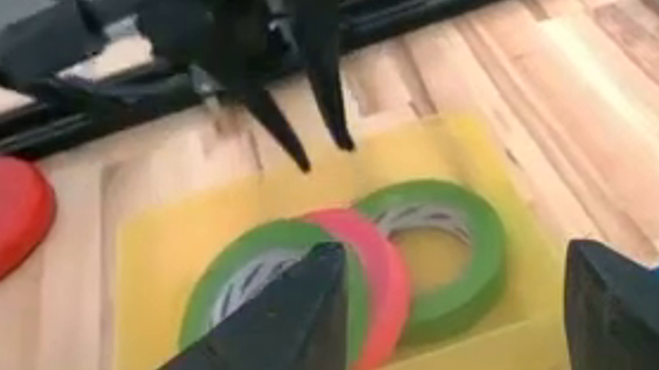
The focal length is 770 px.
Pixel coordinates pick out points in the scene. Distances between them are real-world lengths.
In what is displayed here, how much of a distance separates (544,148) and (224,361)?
1.758ft

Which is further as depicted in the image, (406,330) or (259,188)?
(259,188)

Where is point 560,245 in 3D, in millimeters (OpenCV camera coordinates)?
(155, 40, 506)

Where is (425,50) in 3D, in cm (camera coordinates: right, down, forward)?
(9.0, -12.4, 70.4)

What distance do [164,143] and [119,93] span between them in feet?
0.226

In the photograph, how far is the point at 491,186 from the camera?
52.3 centimetres

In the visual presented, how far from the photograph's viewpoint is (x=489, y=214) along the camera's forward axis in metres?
0.507

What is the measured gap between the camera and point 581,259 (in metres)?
0.098

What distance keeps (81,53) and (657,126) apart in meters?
0.435

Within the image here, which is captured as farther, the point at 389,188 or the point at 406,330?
the point at 389,188

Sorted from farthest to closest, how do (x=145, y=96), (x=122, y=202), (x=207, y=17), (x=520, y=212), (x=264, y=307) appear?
(x=145, y=96) → (x=122, y=202) → (x=520, y=212) → (x=207, y=17) → (x=264, y=307)

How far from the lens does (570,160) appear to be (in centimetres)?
55.8

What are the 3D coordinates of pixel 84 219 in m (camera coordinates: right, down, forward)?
(-0.200, 0.027, 0.654)

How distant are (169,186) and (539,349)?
14.00 inches

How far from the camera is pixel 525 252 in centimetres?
49.8

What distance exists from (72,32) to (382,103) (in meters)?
0.407

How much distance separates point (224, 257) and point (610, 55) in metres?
0.368

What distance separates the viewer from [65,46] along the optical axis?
0.931ft

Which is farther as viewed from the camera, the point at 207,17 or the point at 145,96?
the point at 145,96

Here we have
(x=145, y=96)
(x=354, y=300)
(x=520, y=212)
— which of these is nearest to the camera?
(x=354, y=300)

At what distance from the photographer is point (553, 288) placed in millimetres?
475

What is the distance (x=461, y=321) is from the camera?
0.469m

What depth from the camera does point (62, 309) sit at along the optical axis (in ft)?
1.921
